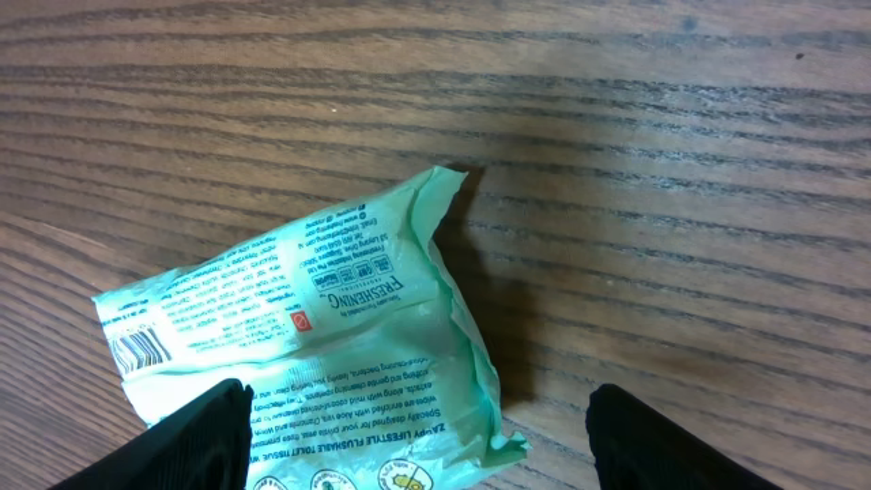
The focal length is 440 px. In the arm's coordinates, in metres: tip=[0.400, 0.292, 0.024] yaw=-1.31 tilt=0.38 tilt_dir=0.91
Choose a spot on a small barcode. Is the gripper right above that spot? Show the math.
Small barcode: pixel (140, 351)
Spot straight below the gripper: (436, 393)
Gap right in the picture ≈ -0.084 m
Gap up in the picture ≈ 0.001 m
Picture right, in the arm's axes = (cos(yaw), sin(yaw)) = (cos(-1.31), sin(-1.31)) = (0.258, -0.966)
Picture up, in the arm's axes = (-sin(yaw), cos(yaw)) = (0.966, 0.258)
Move = gap right × picture right + gap up × picture up = -0.084 × (0.258, -0.966) + 0.001 × (0.966, 0.258) = (-0.021, 0.081) m
New position = tip + move = (0.400, 0.292) + (-0.021, 0.081) = (0.379, 0.373) m
Length of the move = √((-0.021)² + 0.081²) = 0.084 m
Lined up (within 0.02 m)? 0.084 ≥ 0.02, so no
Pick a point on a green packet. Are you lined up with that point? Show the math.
Green packet: pixel (321, 315)
Spot straight below the gripper: (436, 393)
Gap right in the picture ≈ -0.028 m
Gap up in the picture ≈ 0.016 m
Picture right, in the arm's axes = (cos(yaw), sin(yaw)) = (cos(-1.31), sin(-1.31)) = (0.258, -0.966)
Picture up, in the arm's axes = (-sin(yaw), cos(yaw)) = (0.966, 0.258)
Move = gap right × picture right + gap up × picture up = -0.028 × (0.258, -0.966) + 0.016 × (0.966, 0.258) = (0.008, 0.031) m
New position = tip + move = (0.400, 0.292) + (0.008, 0.031) = (0.408, 0.323) m
Length of the move = √(0.008² + 0.031²) = 0.032 m
Lined up (within 0.02 m)? 0.032 ≥ 0.02, so no
